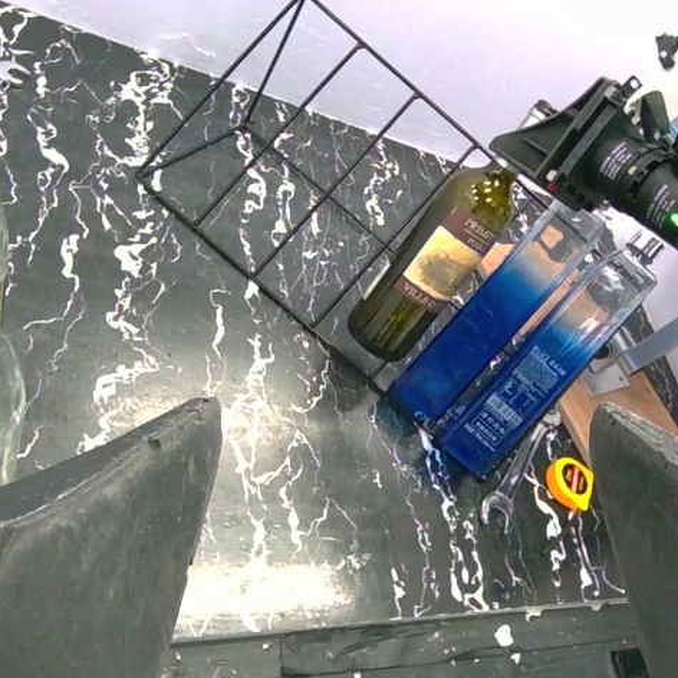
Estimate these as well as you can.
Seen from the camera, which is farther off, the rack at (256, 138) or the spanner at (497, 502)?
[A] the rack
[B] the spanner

[A] the rack

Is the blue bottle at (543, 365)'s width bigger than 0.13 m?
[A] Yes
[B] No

[B] No

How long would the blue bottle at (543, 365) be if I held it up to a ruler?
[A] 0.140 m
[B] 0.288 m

[B] 0.288 m

